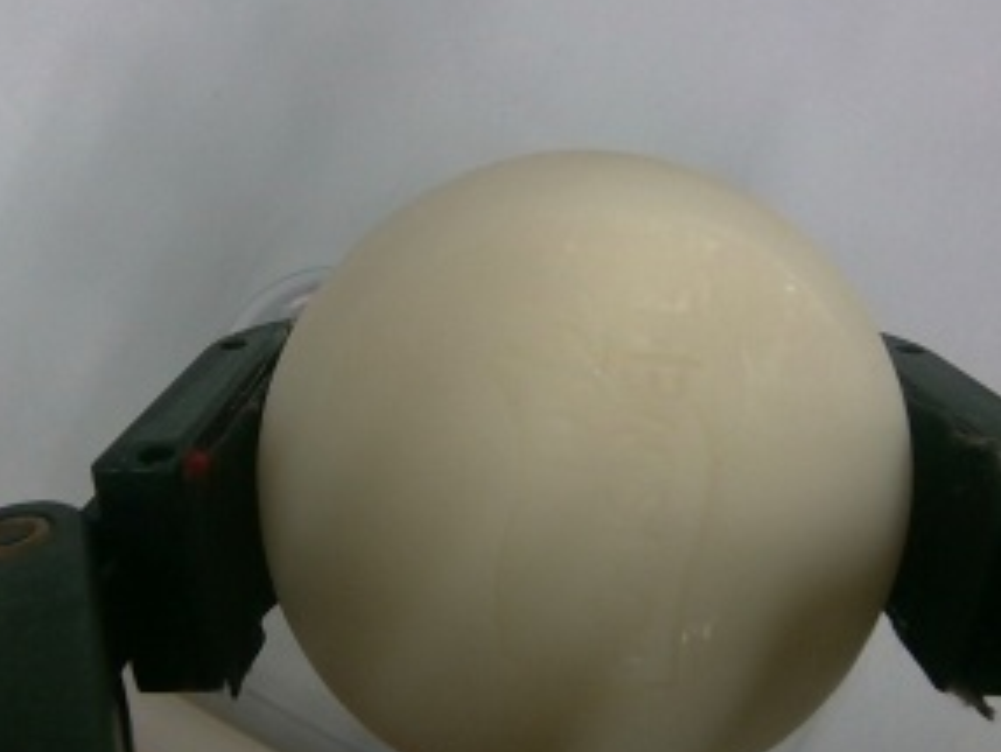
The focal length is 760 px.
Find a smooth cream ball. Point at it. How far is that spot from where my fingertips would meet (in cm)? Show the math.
Where the fingertips would meet: pixel (555, 400), depth ≈ 11.4 cm
Smooth cream ball: pixel (586, 480), depth ≈ 6.9 cm
Ahead = object depth - fingertip depth = 6.9 - 11.4 = -4.5 cm
Right of the fingertips ≈ -0.1 cm
Down from the fingertips ≈ 0.4 cm
Distance = sqrt(ahead^2 + right^2 + down^2) = sqrt((-4.5)^2 + (-0.1)^2 + 0.4^2) = 4.5 cm
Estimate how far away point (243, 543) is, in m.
0.077
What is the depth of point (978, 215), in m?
0.152
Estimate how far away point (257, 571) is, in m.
0.080
